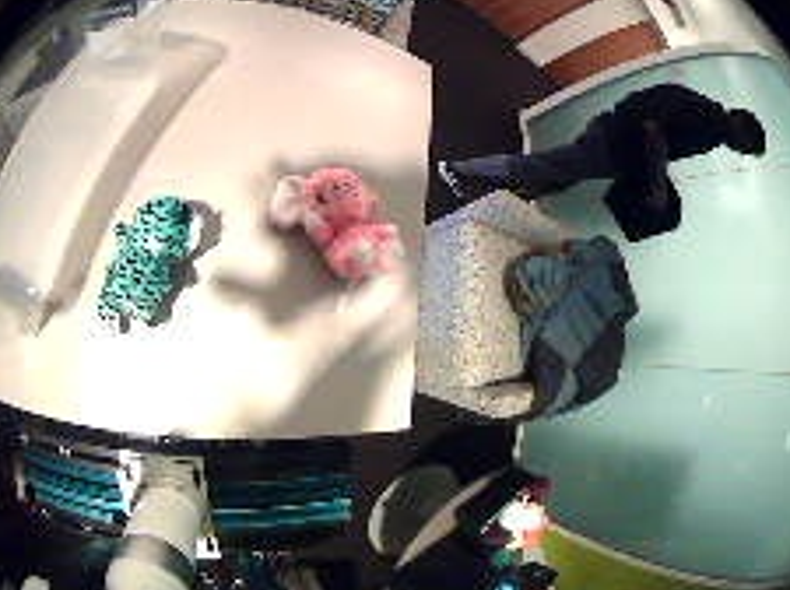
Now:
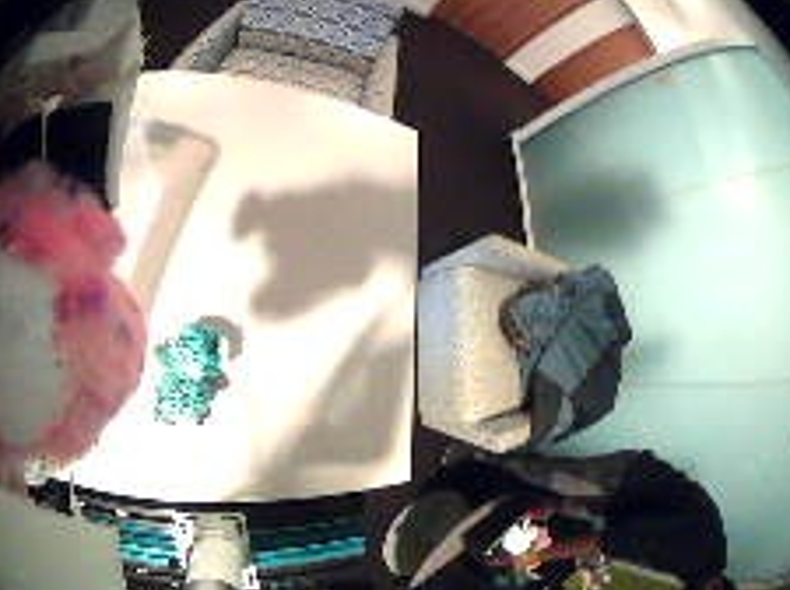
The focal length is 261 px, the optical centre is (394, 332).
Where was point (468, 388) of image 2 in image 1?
[469, 351]
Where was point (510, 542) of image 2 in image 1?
[508, 519]
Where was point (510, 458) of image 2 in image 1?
[510, 428]
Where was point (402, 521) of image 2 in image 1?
[390, 494]
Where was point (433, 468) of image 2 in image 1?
[425, 441]
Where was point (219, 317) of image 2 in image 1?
[198, 201]
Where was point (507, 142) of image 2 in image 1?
[514, 119]
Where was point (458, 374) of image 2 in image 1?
[459, 335]
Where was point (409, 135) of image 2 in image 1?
[423, 68]
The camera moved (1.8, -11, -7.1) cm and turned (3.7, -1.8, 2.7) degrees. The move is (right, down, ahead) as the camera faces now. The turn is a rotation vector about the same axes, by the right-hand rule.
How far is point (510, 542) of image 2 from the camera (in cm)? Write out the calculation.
Match in image 1: (508, 519)
Lens distortion: too large to triangulate
Depth by eye ≈ 74.1 cm
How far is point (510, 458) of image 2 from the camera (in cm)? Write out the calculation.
Match in image 1: (510, 428)
Lens distortion: too large to triangulate
Depth by eye ≈ 113.9 cm
